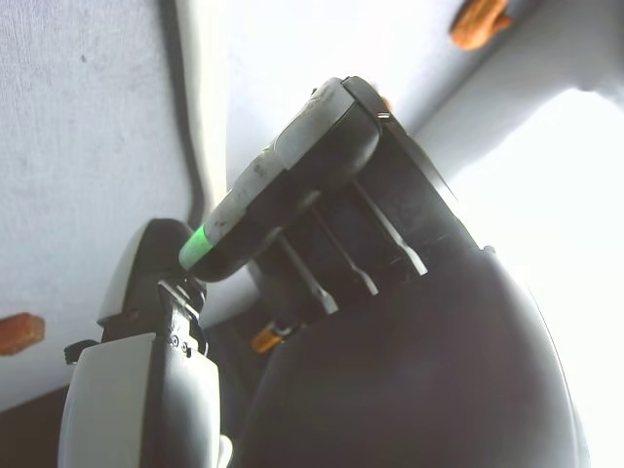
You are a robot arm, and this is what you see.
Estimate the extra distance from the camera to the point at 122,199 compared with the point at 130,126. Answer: Depth difference is 5.4 centimeters.
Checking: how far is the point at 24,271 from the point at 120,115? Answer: About 18.4 centimeters, straight-line.
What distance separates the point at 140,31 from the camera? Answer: The point at 140,31 sits about 15.3 centimeters away.
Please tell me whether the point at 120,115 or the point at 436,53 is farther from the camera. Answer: It's the point at 436,53.
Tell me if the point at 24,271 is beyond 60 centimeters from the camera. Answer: No.
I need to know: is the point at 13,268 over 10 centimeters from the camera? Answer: Yes.
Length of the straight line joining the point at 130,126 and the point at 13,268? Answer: Straight line: 17.3 centimeters.
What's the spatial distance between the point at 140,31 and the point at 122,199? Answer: About 14.0 centimeters apart.
